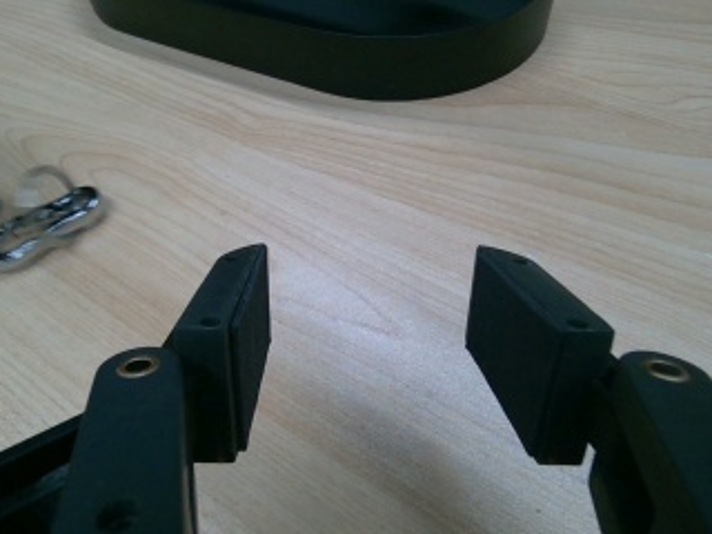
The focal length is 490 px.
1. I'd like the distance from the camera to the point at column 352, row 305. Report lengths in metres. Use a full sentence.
The z-distance from the camera to the point at column 352, row 305 is 0.156 m.
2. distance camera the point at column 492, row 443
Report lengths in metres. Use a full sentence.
The point at column 492, row 443 is at a depth of 0.128 m.
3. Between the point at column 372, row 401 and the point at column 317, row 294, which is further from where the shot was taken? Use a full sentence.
In this photo, of the point at column 317, row 294 and the point at column 372, row 401, the more distant one is the point at column 317, row 294.
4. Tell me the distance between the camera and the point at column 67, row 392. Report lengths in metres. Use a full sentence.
The point at column 67, row 392 lies at roughly 0.143 m from the camera.
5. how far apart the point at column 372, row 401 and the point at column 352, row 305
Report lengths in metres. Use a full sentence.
The distance from the point at column 372, row 401 to the point at column 352, row 305 is 0.032 m.
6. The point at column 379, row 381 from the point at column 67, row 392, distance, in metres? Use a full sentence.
A straight line from the point at column 379, row 381 to the point at column 67, row 392 would be 0.095 m long.
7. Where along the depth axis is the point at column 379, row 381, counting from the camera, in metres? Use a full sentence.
The point at column 379, row 381 sits 0.141 m from the camera.
